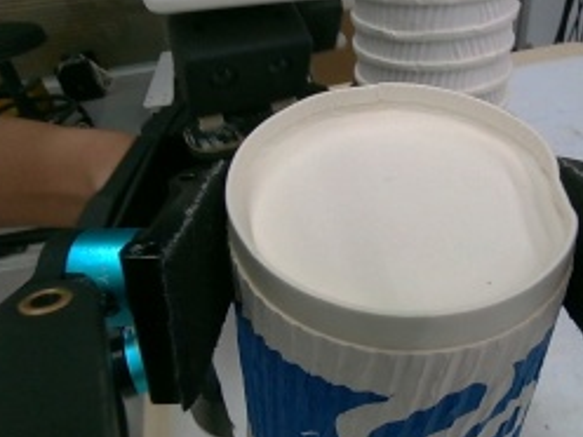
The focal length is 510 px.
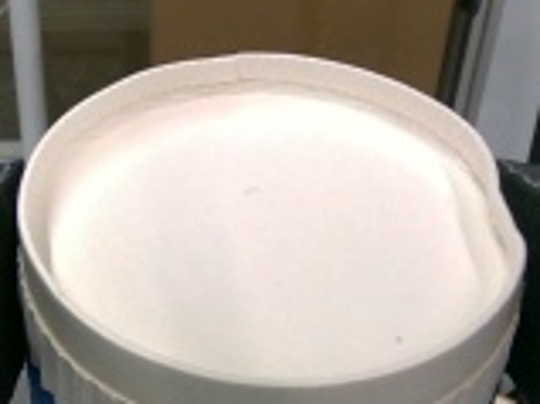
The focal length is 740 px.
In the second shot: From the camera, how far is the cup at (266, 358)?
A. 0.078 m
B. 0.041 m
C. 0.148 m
A. 0.078 m

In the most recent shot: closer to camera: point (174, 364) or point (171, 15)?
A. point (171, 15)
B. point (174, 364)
B. point (174, 364)

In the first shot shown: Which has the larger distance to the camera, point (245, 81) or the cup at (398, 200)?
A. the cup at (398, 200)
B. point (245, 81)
B. point (245, 81)

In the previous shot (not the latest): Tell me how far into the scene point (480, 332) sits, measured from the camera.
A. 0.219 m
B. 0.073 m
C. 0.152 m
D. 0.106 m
B. 0.073 m

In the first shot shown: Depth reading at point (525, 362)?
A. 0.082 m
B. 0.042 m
A. 0.082 m

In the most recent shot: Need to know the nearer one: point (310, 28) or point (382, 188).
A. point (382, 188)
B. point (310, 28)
A. point (382, 188)

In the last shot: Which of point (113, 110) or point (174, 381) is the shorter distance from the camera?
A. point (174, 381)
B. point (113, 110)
A. point (174, 381)

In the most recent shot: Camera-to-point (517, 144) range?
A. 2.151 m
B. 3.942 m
A. 2.151 m

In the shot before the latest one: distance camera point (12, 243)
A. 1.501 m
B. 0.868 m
A. 1.501 m

